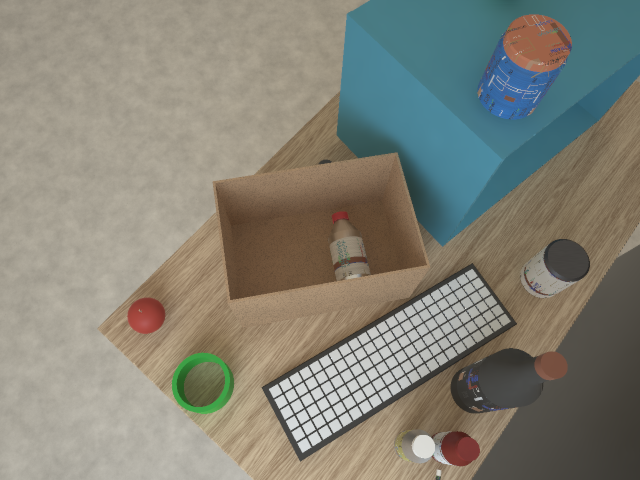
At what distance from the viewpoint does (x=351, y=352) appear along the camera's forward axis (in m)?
0.845

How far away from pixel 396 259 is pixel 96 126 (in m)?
1.488

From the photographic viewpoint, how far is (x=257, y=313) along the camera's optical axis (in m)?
0.797

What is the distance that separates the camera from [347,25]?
74.7 centimetres

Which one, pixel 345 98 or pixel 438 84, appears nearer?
pixel 438 84

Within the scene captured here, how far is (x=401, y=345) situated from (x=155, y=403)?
1007 mm

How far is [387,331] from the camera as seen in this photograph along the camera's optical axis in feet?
2.821

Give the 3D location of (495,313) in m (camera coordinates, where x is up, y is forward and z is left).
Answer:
(-0.128, 0.872, -0.306)

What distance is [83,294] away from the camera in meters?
1.673

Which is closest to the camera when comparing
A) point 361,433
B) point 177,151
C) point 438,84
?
point 438,84

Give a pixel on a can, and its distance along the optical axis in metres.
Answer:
(555, 268), 0.806 metres

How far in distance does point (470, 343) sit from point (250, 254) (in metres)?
0.418

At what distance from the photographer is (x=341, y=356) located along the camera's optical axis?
2.765 ft

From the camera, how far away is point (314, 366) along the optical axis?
0.833m

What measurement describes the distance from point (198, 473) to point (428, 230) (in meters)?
1.052

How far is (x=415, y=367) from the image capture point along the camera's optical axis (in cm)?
83.8

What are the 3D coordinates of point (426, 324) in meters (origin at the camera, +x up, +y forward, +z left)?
(-0.146, 0.862, -0.184)

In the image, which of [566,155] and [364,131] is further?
[566,155]
